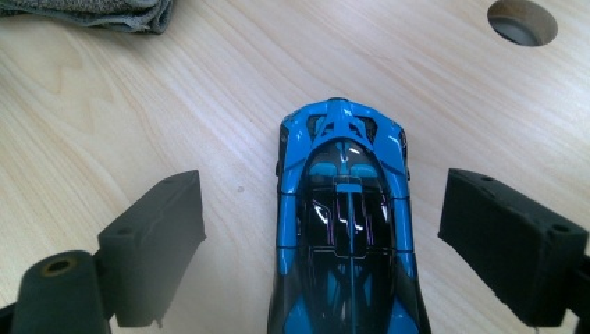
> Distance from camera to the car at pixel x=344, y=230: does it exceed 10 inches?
No
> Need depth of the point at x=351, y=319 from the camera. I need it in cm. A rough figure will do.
Somewhere near 12 centimetres.
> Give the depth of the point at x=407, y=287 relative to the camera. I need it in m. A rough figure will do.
Somewhere near 0.12 metres.
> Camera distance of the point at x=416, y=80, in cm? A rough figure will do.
Somewhere near 20 centimetres.
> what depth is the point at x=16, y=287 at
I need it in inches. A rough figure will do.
Close to 6 inches.
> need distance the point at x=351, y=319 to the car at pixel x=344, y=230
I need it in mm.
Roughly 35 millimetres in a straight line.
